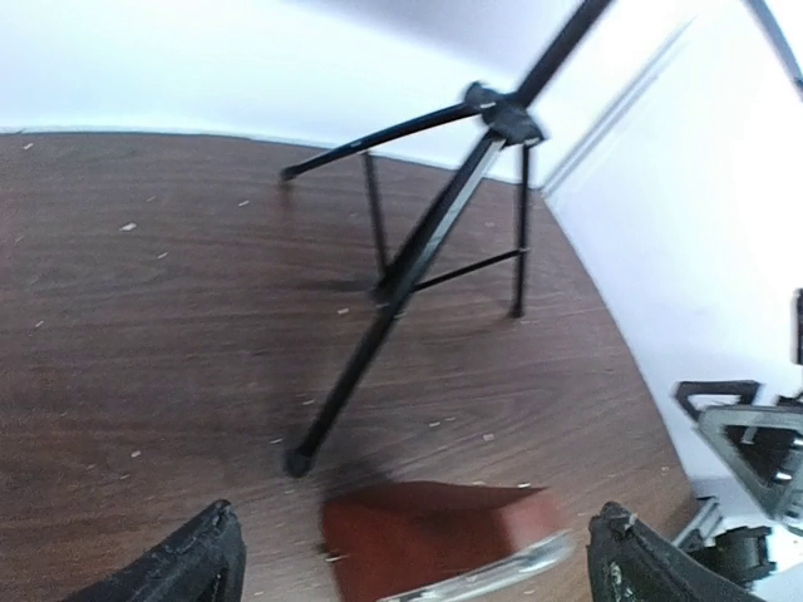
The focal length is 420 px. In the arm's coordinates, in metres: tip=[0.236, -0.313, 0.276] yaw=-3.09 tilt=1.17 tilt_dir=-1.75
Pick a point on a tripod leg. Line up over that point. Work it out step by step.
Tripod leg: pixel (522, 245)
Going straight down, the gripper lands at: (260, 571)
Offset right in the picture ≈ 0.181 m
Offset up in the picture ≈ 0.309 m
Picture right, in the arm's axes = (cos(yaw), sin(yaw)) = (cos(-3.09), sin(-3.09)) = (-0.999, -0.052)
Picture up, in the arm's axes = (-sin(yaw), cos(yaw)) = (0.052, -0.999)
Move = offset right * picture right + offset up * picture up = 0.181 * (-0.999, -0.052) + 0.309 * (0.052, -0.999) = (-0.165, -0.318) m
Goal = tip + move = (0.236, -0.313) + (-0.165, -0.318) = (0.071, -0.631) m
Length of the move = sqrt((-0.165)^2 + (-0.318)^2) = 0.358 m
Lined up already (within 0.02 m)? 0.358 >= 0.02, so no
